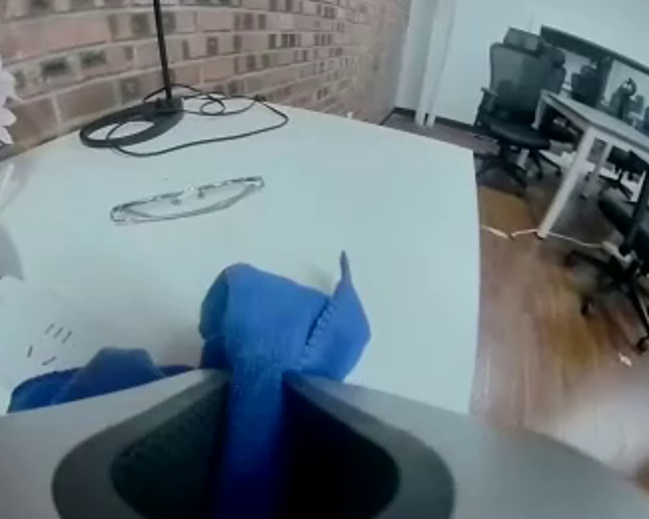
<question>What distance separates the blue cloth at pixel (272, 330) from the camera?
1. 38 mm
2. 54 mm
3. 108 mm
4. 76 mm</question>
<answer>3. 108 mm</answer>
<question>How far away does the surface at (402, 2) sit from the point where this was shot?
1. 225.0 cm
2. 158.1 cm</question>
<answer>1. 225.0 cm</answer>
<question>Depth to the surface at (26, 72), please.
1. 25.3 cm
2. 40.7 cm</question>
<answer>1. 25.3 cm</answer>
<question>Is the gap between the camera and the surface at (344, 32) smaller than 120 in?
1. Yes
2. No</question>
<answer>1. Yes</answer>
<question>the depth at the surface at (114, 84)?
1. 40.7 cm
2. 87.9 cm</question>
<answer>1. 40.7 cm</answer>
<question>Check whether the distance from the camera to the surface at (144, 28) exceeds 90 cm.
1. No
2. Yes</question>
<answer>1. No</answer>
